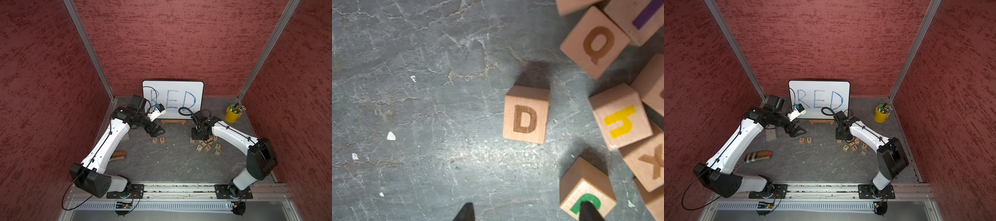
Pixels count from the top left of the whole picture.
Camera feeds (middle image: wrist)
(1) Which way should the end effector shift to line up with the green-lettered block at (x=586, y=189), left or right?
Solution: right
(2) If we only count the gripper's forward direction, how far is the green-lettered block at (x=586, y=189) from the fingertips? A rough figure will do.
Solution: approx. 0.05 metres
